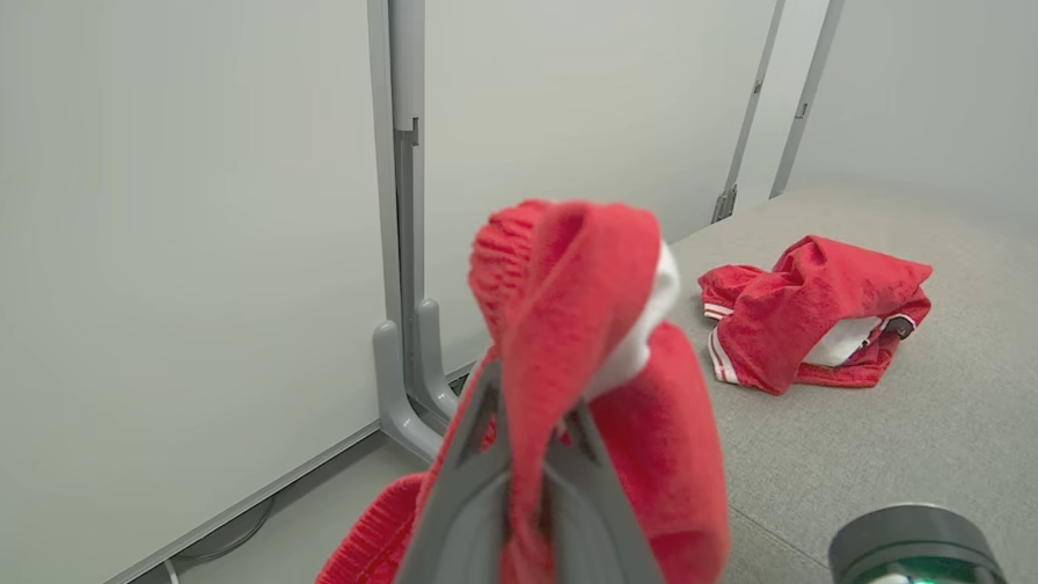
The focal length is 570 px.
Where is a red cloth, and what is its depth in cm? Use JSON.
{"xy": [837, 294], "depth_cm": 44.2}
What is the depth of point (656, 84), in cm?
104.9
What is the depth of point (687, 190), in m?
1.35
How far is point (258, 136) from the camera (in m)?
0.54
